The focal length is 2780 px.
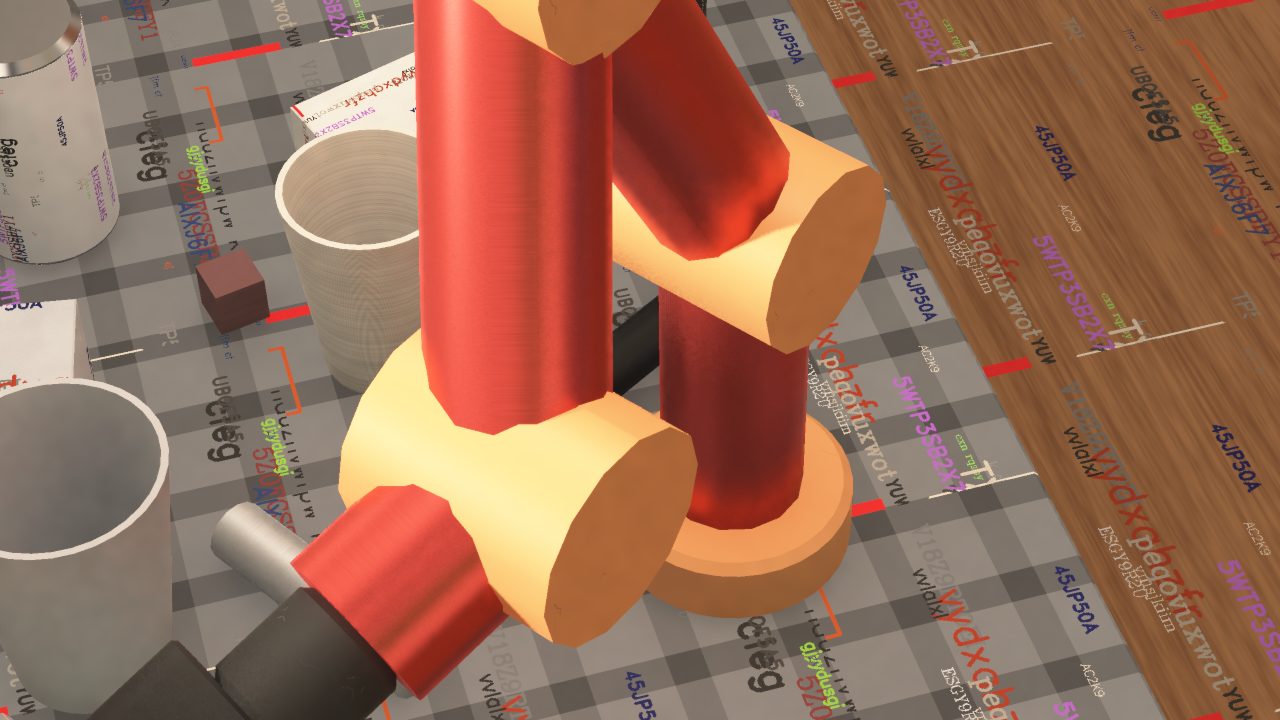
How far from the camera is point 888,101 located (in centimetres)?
231.9

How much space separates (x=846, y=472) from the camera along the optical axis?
3.776 feet

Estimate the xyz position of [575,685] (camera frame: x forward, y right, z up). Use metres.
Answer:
(1.119, -0.026, -0.131)

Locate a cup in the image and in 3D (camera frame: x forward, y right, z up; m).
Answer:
(70, 500), at (1.119, -0.230, -0.057)

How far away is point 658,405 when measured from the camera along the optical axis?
1224 mm

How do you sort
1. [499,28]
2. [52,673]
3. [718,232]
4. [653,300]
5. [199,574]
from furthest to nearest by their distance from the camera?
1. [653,300]
2. [199,574]
3. [52,673]
4. [718,232]
5. [499,28]

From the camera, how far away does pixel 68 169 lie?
125.0cm

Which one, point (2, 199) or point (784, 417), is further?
point (2, 199)

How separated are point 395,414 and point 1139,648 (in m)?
1.170

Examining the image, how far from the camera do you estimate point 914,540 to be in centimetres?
116.9

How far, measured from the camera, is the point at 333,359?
122.2 centimetres

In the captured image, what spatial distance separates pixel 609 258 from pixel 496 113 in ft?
0.213

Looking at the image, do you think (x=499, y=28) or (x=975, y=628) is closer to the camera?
(x=499, y=28)

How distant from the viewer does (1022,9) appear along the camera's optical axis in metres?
2.399

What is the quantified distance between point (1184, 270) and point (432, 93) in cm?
144.6

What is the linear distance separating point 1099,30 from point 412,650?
165.3 cm

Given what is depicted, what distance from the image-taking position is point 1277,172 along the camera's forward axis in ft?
7.395

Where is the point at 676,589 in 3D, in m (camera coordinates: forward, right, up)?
(1.132, 0.015, -0.094)
